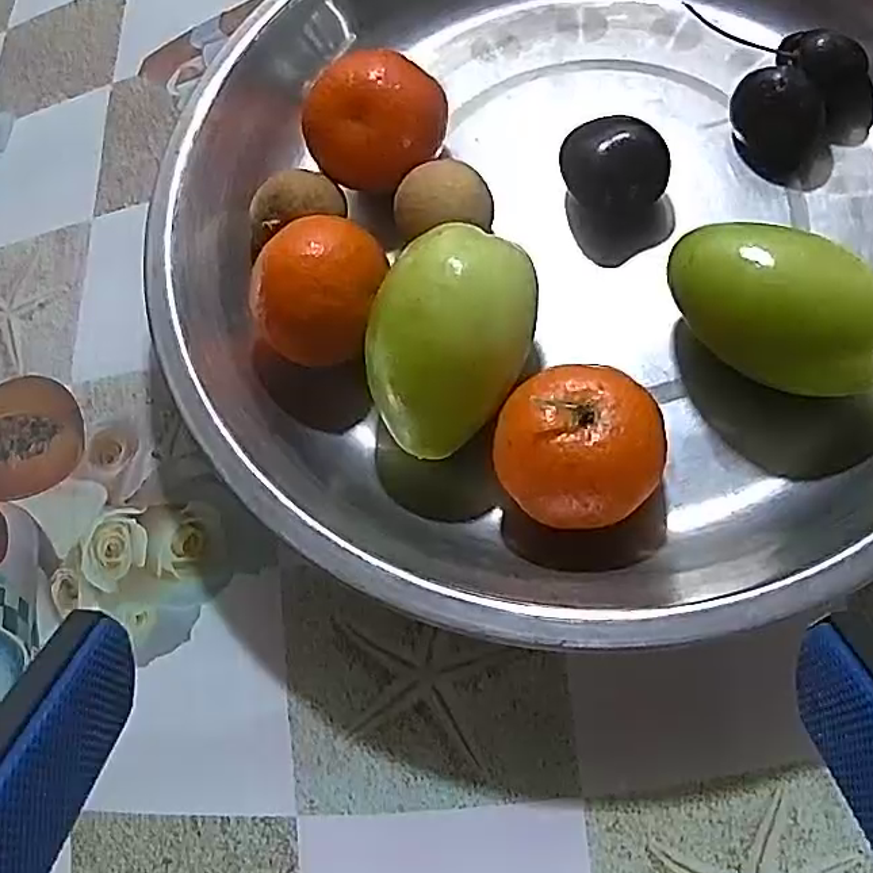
Prompt: For someone facing the camera, would it be right to tell them the green fruit at (x=789, y=307) is on their right compared to the orange at (x=579, y=436)? Format: JSON
Response: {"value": "no"}

Prompt: Suppose a hand passes sideways just in front of the lens, blocking the green fruit at (x=789, y=307) earlier than the orange at (x=579, y=436). From which side, right or left, did it enter? Format: JSON
Response: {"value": "right"}

